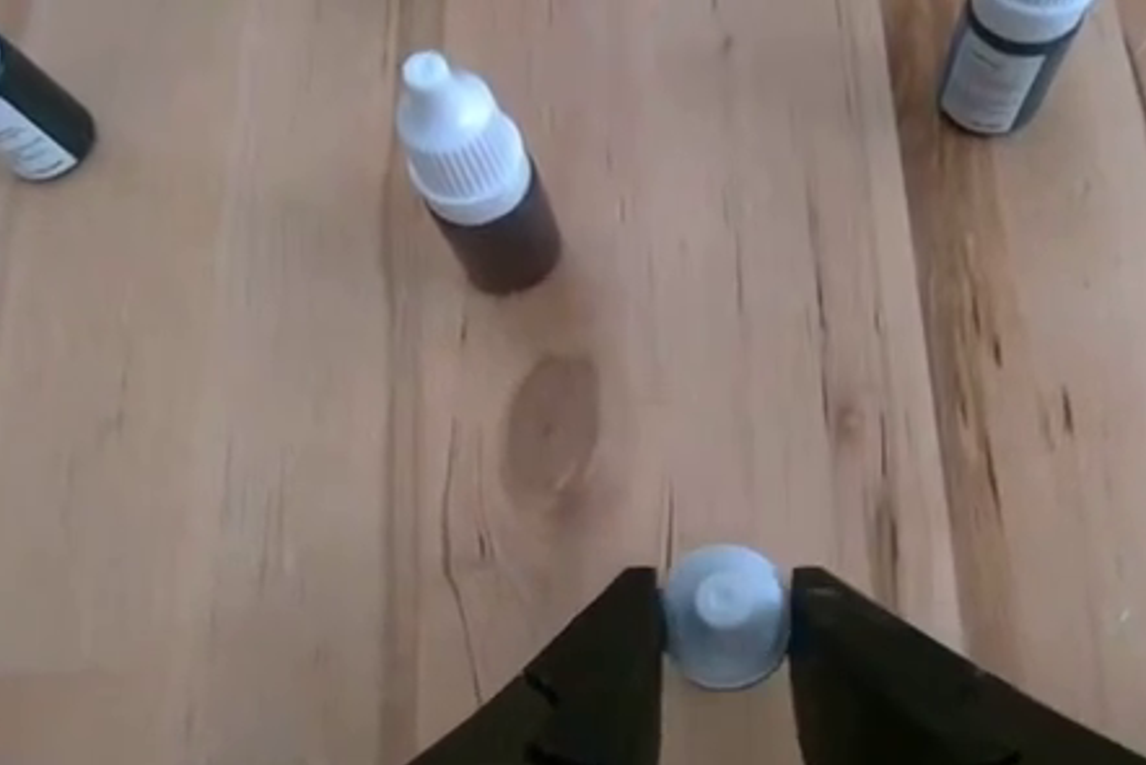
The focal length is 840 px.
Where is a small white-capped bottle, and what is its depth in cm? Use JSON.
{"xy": [473, 172], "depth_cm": 12.2}
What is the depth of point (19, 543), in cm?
15.0
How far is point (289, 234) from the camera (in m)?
0.163
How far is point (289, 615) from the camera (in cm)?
14.2
